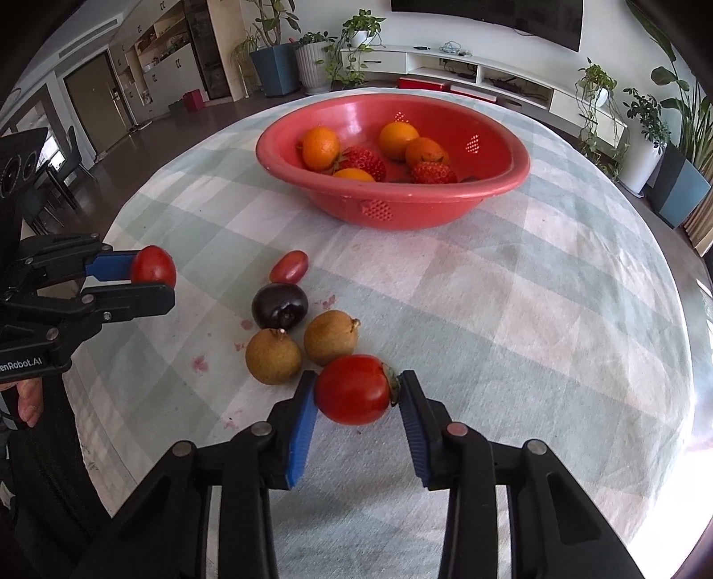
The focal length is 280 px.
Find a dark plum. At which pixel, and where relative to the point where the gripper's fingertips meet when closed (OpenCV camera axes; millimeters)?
[280, 305], offset (-40, -38, 4)

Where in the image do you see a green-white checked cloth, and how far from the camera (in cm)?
(534, 312), 14.1 cm

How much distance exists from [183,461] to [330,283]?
0.410ft

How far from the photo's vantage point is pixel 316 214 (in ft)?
0.644

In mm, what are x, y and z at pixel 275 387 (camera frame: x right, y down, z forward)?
(-42, 40, 133)

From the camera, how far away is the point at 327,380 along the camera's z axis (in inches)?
4.28

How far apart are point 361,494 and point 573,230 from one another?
0.253 metres

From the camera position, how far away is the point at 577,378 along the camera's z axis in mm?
117

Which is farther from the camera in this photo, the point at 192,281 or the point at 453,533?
the point at 192,281

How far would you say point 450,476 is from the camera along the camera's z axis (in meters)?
0.065

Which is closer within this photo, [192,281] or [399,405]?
[399,405]

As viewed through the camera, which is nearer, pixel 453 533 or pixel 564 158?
pixel 453 533

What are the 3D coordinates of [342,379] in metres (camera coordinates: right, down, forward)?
(-0.006, 0.028, 0.106)

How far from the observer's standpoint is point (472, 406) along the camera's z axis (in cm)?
12.0

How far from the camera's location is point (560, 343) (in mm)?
129

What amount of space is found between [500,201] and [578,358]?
141 millimetres

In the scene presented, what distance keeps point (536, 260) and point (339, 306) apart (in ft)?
0.461

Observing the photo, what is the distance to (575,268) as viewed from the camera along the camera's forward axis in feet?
0.512

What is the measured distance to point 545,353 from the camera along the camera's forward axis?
0.420 feet

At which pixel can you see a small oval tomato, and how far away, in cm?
(289, 266), 15.6 cm
